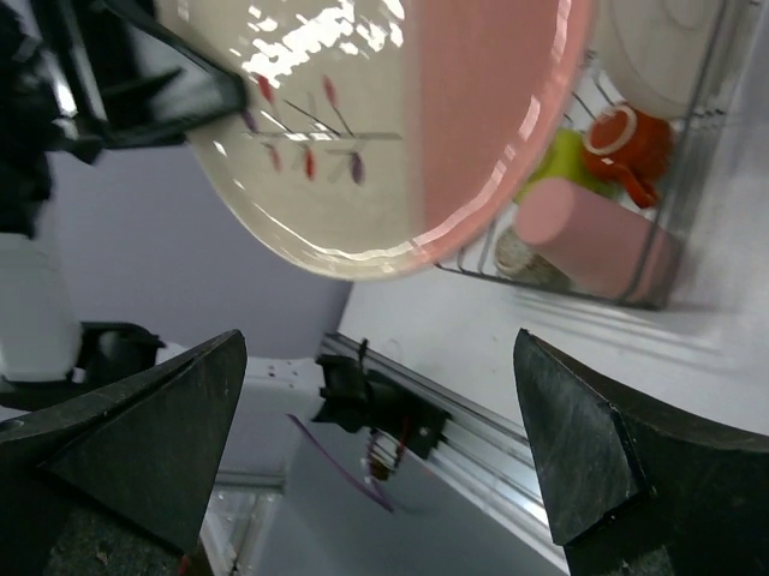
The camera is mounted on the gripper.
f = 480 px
- Please report the left/right offset of the dish rack at x=685, y=191 from the gripper. Answer in centimeters.
- right 28.3 centimetres
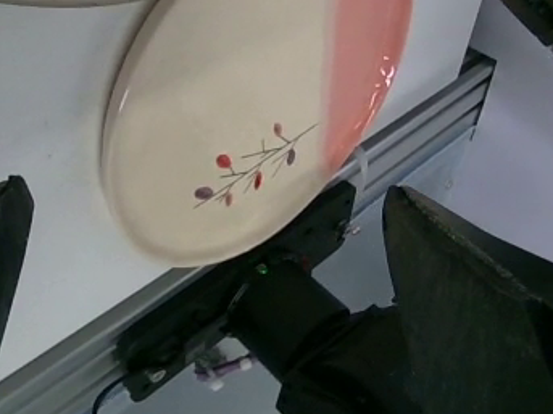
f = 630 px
- Please report the left/right offset of the plate at x=255, y=76 from the gripper. Answer in centimeters.
- right 1.7 centimetres
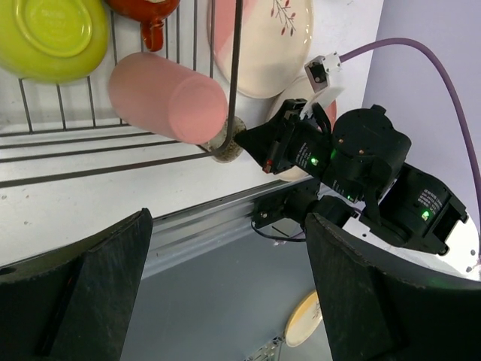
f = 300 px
- Please report the left/right offset of the red-brown mug at x=151, y=13 from the gripper. Answer in centimeters.
- left 8.1 centimetres
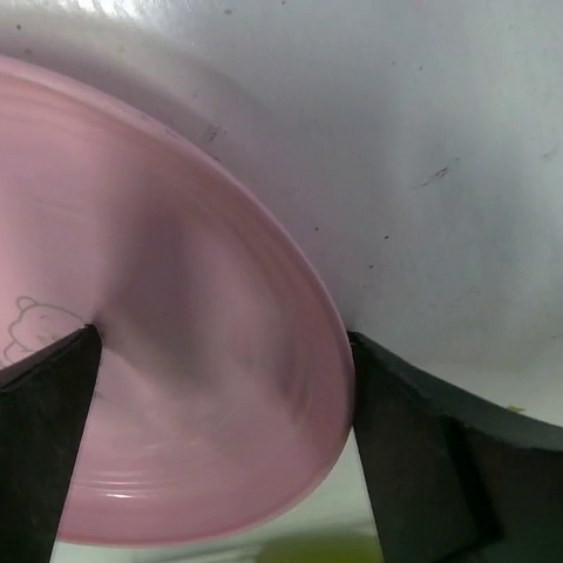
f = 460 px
- Please report the left/right offset of the pink plate at x=34, y=210 from the gripper. Answer in centimeters.
- left 4.9 centimetres
